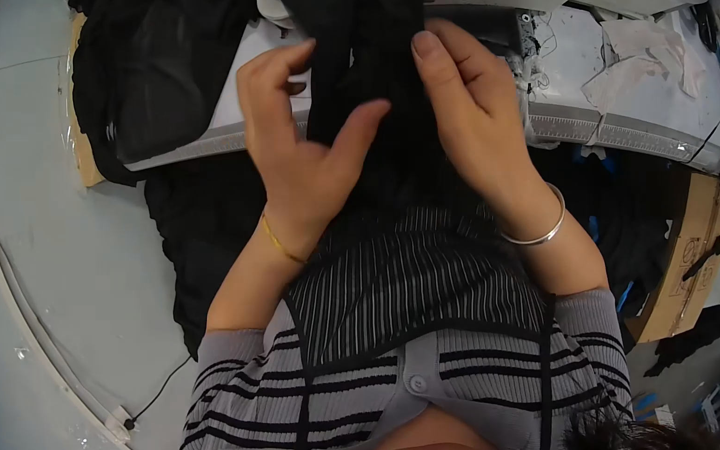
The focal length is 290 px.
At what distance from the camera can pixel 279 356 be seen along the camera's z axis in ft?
0.645

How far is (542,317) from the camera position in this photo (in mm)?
194

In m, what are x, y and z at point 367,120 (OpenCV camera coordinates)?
(0.005, -0.064, 0.168)

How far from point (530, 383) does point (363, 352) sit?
12.3 cm

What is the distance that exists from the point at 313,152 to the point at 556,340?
0.759 feet

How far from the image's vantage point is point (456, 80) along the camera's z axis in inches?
5.60

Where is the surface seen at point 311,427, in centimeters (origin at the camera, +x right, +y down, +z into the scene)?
(-3.0, 12.9, 14.8)

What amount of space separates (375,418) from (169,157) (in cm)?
40.9

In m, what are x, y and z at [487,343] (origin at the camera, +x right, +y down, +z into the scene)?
(0.093, 0.085, 0.180)

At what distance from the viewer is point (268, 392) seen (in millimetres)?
171

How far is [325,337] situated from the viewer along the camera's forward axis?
0.649 feet

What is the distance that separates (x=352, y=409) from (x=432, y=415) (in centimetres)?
5.1

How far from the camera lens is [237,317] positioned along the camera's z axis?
0.287 m

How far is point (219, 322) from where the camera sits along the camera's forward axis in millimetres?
298

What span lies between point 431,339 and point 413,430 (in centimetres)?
6.6

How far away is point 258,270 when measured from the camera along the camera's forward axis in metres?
0.272

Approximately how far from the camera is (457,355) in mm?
176

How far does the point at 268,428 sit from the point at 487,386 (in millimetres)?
147
